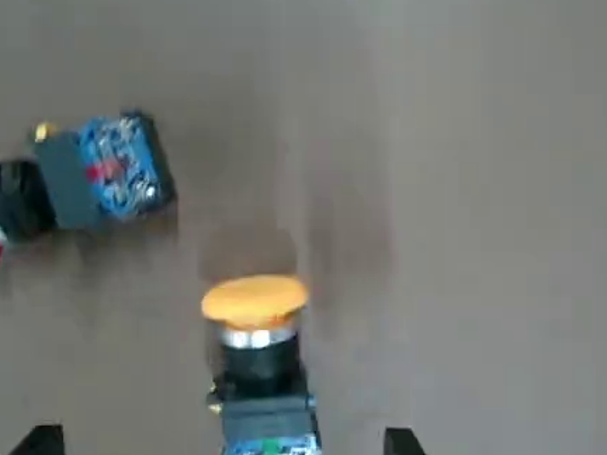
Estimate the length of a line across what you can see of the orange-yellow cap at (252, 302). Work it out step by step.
Actual size: about 3.6 cm
Opposite edges: (203, 302), (307, 302)
Apparent size = 307 - 203 = 104 px
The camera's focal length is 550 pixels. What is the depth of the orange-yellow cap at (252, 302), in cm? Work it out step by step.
Distance from the camera = focal length * actual size / apparent size = 550 * 3.6 / 104 = 19.0 cm
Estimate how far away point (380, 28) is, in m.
0.197
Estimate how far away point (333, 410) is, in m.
0.218
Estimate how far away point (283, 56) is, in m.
0.200
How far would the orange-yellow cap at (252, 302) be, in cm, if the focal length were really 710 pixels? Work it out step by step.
Distance from the camera = focal length * actual size / apparent size = 710 * 3.6 / 104 = 24.6 cm
